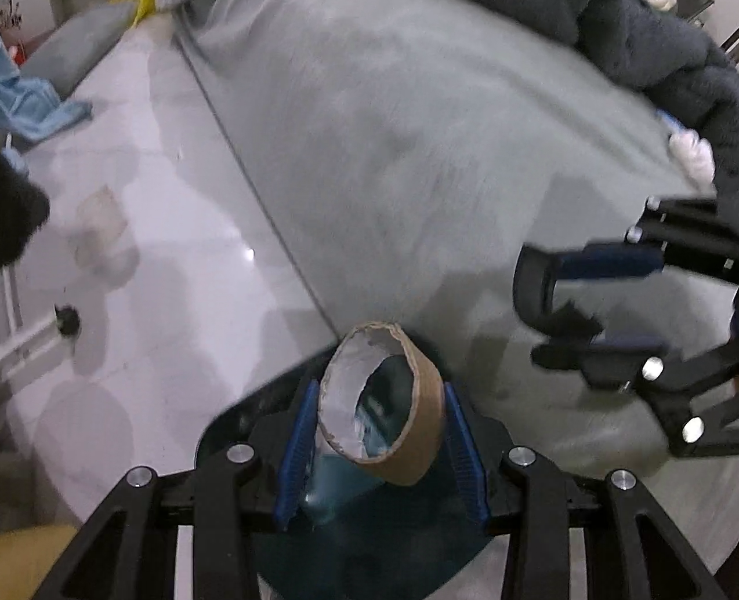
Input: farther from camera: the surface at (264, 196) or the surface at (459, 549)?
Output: the surface at (264, 196)
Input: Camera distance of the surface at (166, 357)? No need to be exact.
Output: 483 mm
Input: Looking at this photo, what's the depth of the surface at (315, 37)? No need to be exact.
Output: 256 mm
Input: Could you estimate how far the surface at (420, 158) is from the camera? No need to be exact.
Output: 224 mm
